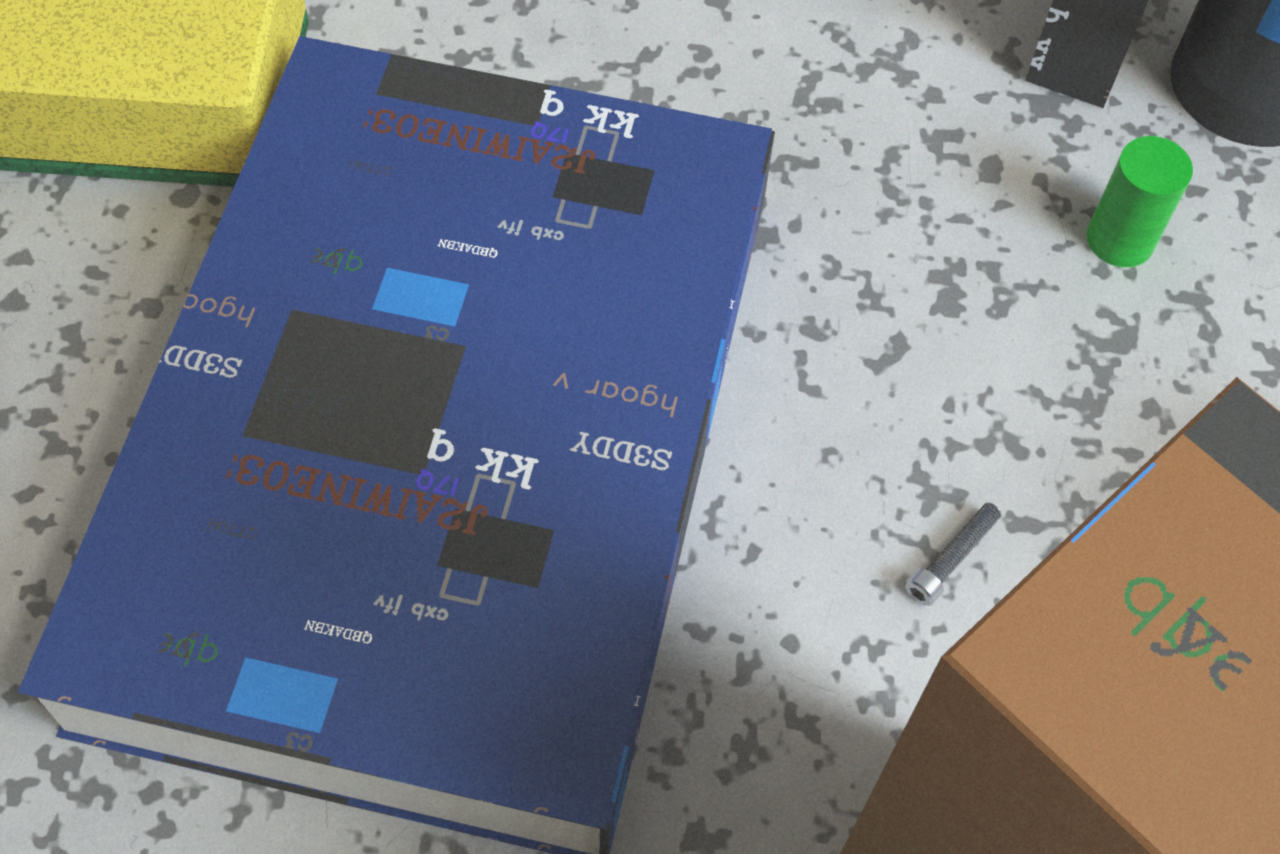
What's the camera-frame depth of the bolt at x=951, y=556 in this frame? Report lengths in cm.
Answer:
44.7
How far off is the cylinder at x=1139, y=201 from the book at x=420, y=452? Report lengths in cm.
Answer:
21.6
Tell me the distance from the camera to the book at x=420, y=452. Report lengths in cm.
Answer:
42.8
